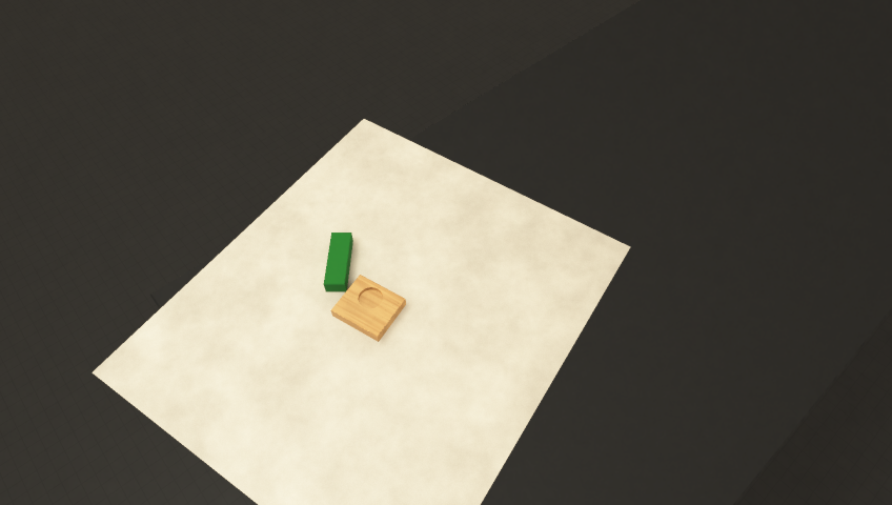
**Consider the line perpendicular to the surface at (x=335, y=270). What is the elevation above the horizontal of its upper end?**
90°

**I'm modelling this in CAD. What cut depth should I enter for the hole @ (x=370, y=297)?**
0.005 m

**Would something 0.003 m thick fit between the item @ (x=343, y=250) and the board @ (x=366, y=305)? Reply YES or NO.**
YES

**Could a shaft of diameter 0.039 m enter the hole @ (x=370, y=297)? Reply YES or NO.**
NO

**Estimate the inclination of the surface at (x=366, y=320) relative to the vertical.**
90°

